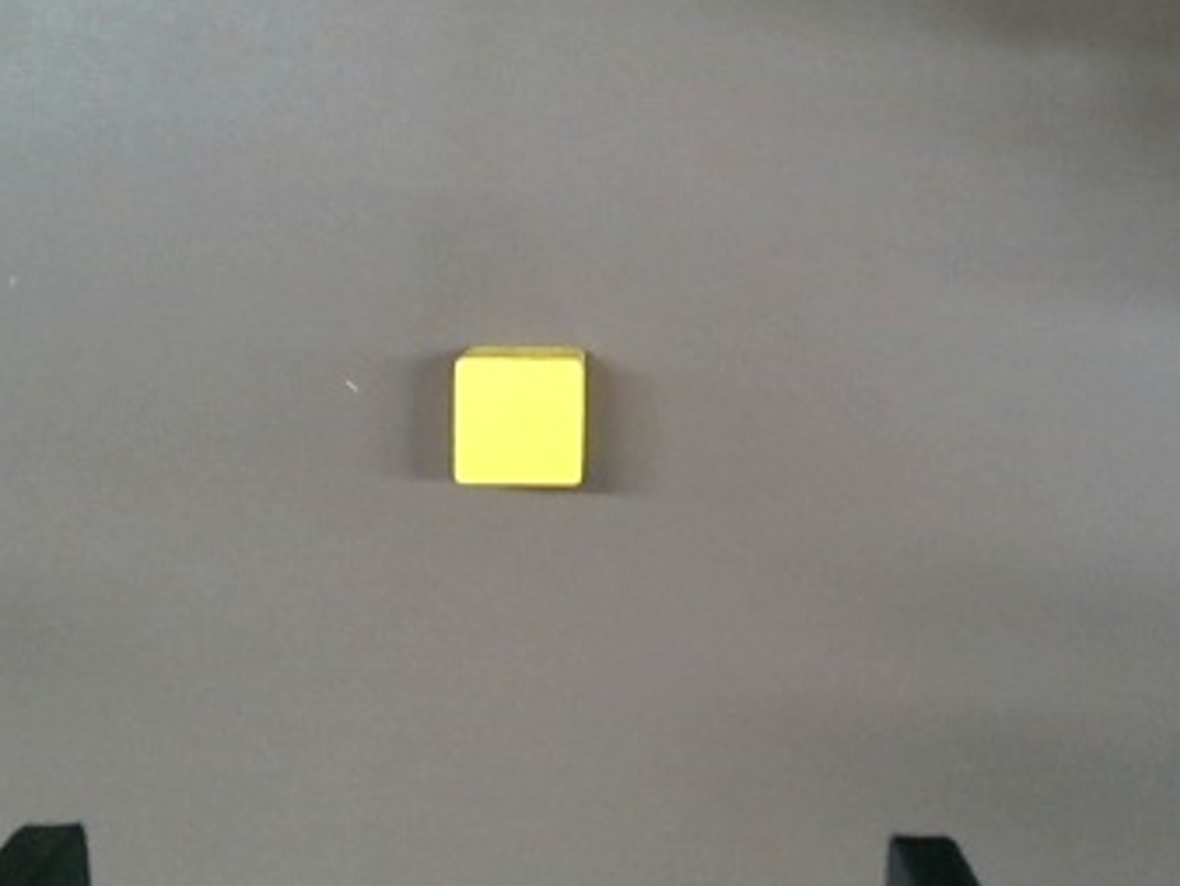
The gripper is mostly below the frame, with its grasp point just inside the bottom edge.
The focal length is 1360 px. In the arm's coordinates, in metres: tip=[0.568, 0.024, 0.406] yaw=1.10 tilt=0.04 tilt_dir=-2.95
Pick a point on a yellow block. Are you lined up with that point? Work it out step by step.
Yellow block: at (523, 397)
Where the gripper would land: (575, 452)
Gap right in the picture ≈ -0.020 m
Gap up in the picture ≈ 0.021 m
Picture right, in the arm's axes = (cos(yaw), sin(yaw)) = (cos(1.10), sin(1.10)) = (0.454, 0.891)
Picture up, in the arm's axes = (-sin(yaw), cos(yaw)) = (-0.891, 0.454)
Move = gap right · picture right + gap up · picture up = -0.020 · (0.454, 0.891) + 0.021 · (-0.891, 0.454) = (-0.028, -0.008) m
Target = tip + move = (0.568, 0.024) + (-0.028, -0.008) = (0.540, 0.016) m
Distance to move = √((-0.028)² + (-0.008)²) = 0.029 m
Lined up (within 0.02 m)? 0.029 ≥ 0.02, so no
